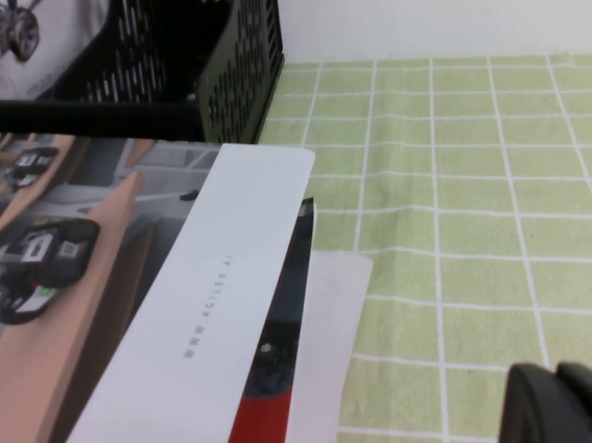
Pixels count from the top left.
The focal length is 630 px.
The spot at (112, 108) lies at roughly 0.326 m from the camera.
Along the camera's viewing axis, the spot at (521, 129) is 0.508 m out.
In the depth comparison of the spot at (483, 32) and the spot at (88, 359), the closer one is the spot at (88, 359).
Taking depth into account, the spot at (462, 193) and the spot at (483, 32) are 0.211 m apart.
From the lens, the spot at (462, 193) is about 0.454 m away.
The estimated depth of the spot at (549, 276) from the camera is 0.386 m.
